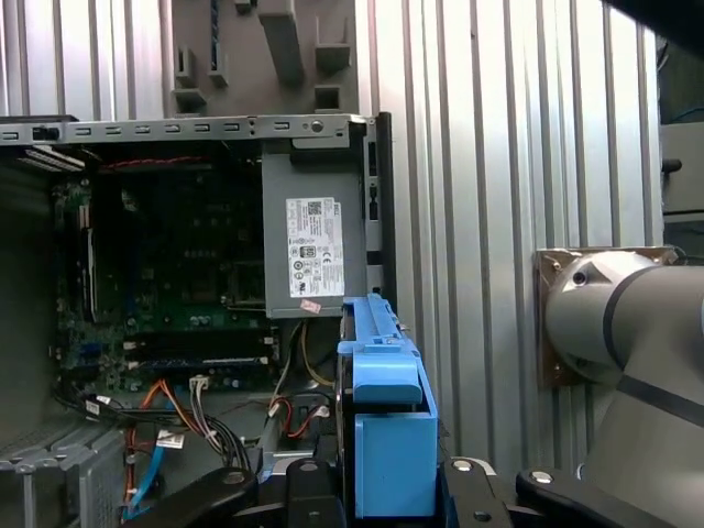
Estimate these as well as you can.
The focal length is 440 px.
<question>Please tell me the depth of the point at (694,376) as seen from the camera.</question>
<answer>~331 millimetres.</answer>
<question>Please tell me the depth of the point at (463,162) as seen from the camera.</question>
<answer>~509 millimetres.</answer>
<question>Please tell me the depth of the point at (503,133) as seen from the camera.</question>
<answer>~511 millimetres.</answer>
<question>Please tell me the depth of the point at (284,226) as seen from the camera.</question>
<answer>~344 millimetres.</answer>
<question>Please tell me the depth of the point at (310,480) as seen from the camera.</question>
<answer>~109 millimetres.</answer>
